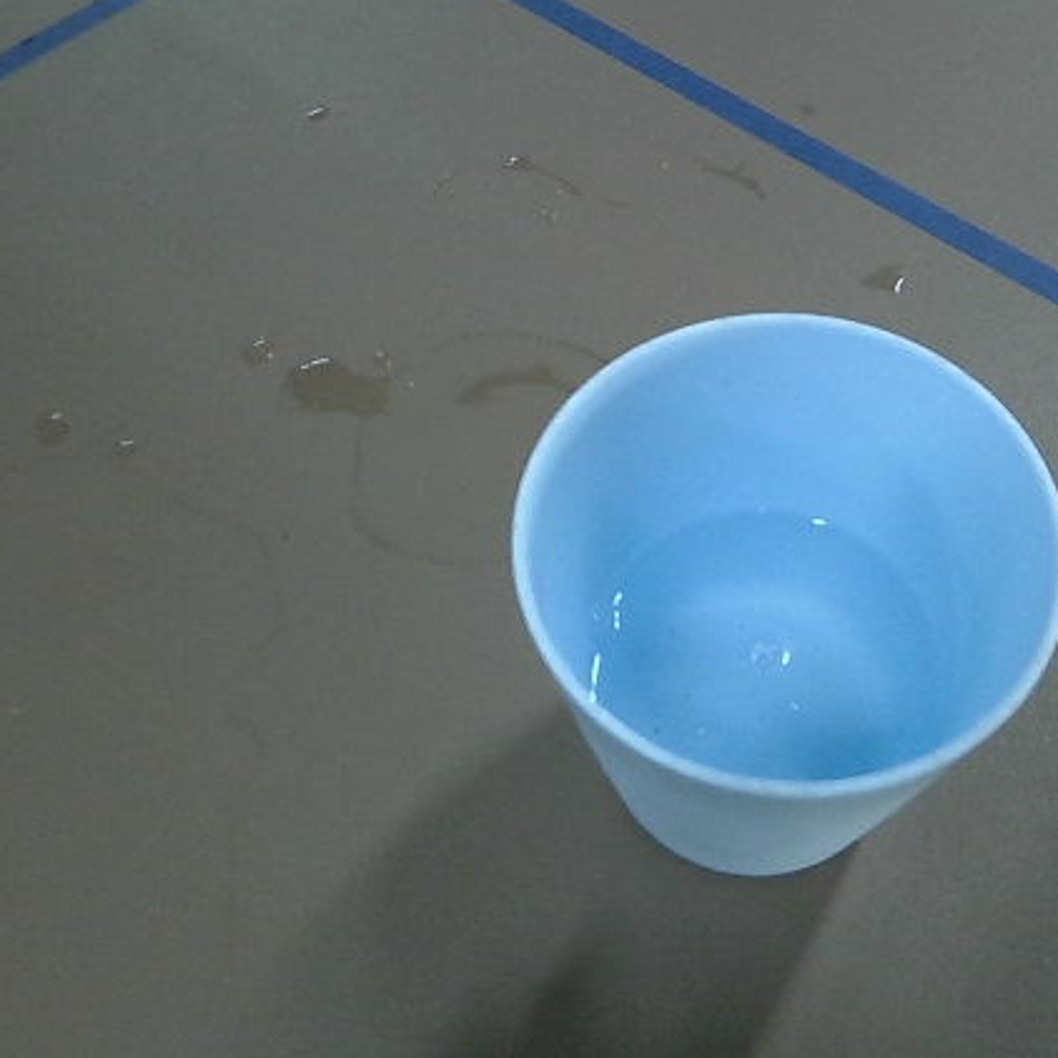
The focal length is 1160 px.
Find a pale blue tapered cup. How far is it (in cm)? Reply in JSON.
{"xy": [790, 582], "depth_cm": 22.6}
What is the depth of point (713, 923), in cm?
21.2
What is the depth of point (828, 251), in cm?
30.2
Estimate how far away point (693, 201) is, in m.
0.312
